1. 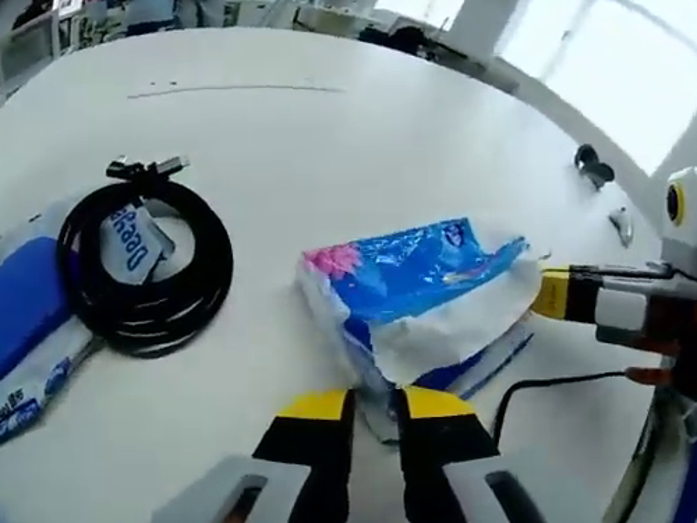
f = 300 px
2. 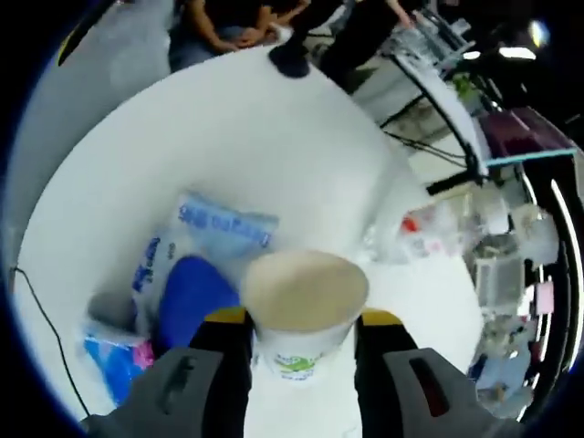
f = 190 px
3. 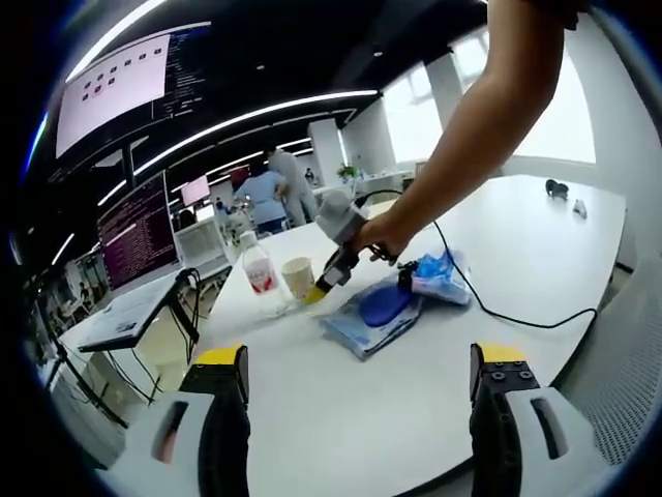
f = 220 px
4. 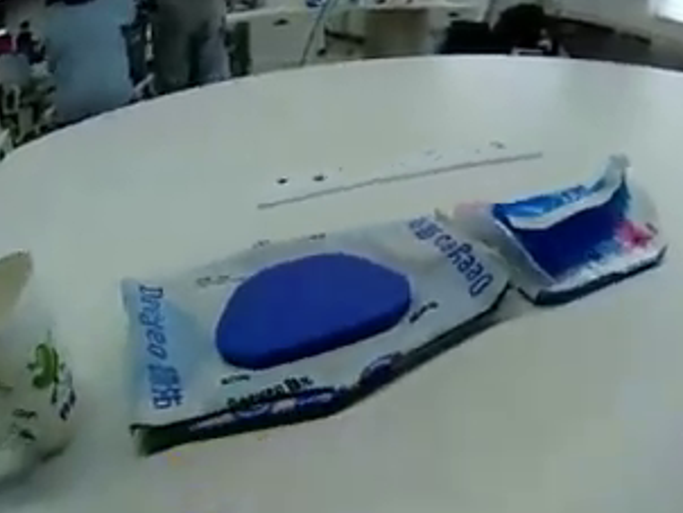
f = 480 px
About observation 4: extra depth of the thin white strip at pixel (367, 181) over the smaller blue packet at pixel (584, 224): 0.134 m
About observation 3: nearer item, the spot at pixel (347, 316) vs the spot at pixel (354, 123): The spot at pixel (347, 316)
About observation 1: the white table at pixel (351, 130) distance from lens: 0.303 m
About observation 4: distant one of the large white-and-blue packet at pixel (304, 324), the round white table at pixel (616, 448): The large white-and-blue packet
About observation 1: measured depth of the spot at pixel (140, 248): 0.132 m
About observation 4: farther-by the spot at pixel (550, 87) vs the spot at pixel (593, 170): 0.323 m
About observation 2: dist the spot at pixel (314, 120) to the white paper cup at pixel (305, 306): 0.259 m
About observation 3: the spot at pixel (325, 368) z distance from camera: 0.279 m
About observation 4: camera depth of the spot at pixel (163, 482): 0.191 m
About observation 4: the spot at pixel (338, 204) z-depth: 0.391 m
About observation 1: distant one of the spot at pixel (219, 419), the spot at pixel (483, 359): The spot at pixel (483, 359)
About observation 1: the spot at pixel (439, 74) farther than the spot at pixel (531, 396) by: 0.605 m
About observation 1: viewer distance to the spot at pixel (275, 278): 0.163 m
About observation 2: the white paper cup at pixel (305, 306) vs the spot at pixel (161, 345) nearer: The white paper cup at pixel (305, 306)
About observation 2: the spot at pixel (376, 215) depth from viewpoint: 0.264 m
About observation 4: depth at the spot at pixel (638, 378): 0.208 m
